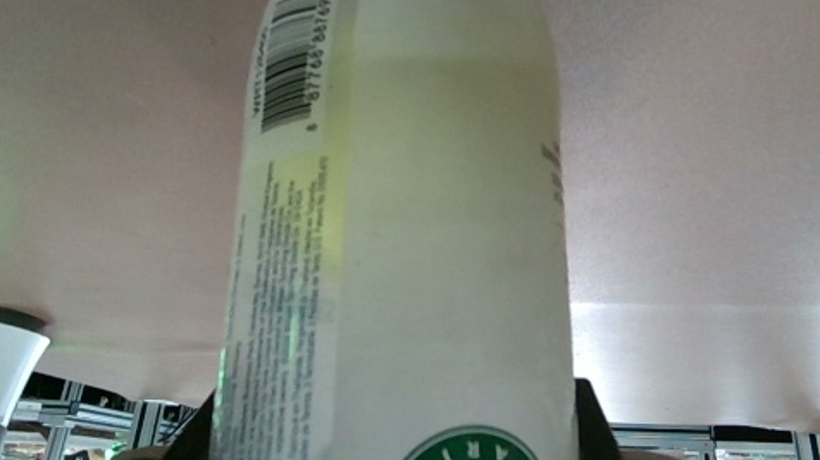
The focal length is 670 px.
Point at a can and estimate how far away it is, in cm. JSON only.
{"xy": [400, 288], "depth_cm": 11.2}
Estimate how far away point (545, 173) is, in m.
0.13
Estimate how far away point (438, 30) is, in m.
0.13
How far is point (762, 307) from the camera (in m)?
0.47
